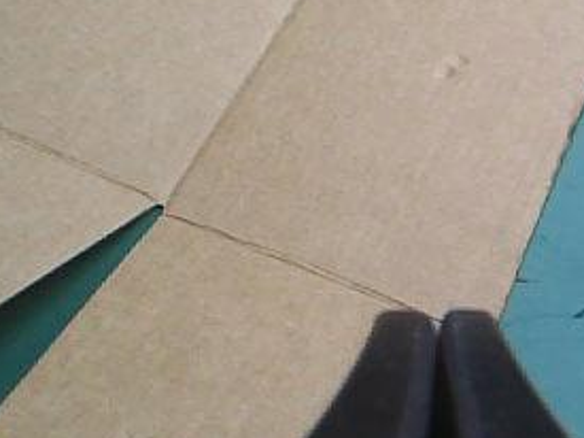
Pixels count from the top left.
The camera's distance to point column 249, row 339 comes out to 10.7 in.
distance from point column 491, row 71 to point column 260, row 120 is roughly 2.8 in
The distance from point column 570, row 41 to point column 102, row 122 is 5.6 in.
Point column 102, row 122 appears at a camera distance of 12.1 in.
From where the picture was taken, point column 570, row 41 is about 12.4 in away.
The camera sees point column 483, row 88 at a depth of 12.1 in.
